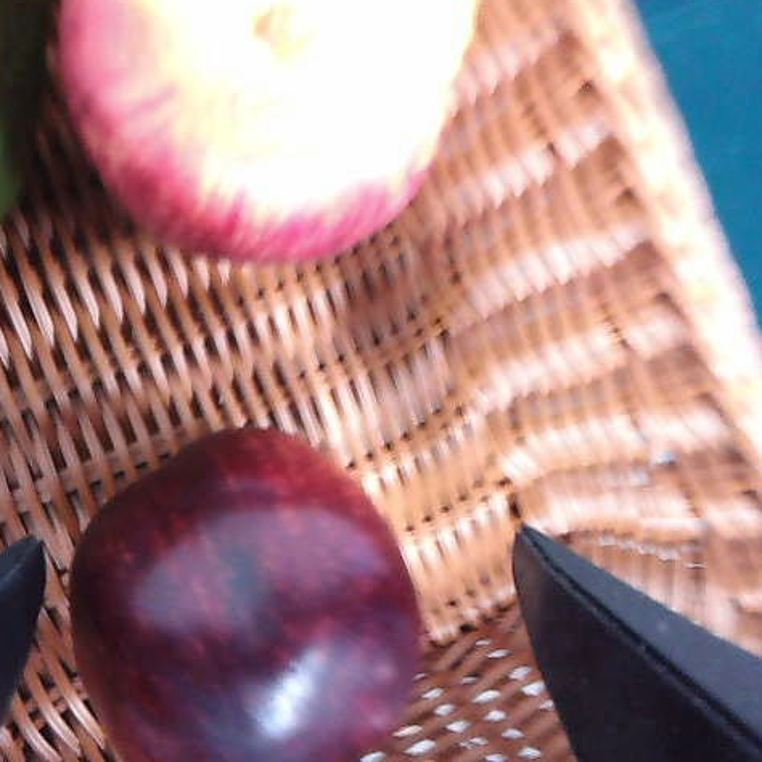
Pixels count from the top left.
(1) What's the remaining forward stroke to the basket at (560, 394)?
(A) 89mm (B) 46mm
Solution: B
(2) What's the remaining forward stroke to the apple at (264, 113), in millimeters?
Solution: 11mm
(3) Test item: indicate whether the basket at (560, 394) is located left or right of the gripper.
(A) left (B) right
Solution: B
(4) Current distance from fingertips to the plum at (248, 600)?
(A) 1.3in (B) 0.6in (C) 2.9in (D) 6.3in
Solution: B
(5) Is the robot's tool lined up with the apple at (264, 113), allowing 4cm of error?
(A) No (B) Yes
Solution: A
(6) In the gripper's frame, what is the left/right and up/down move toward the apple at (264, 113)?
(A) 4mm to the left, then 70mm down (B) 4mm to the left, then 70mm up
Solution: B
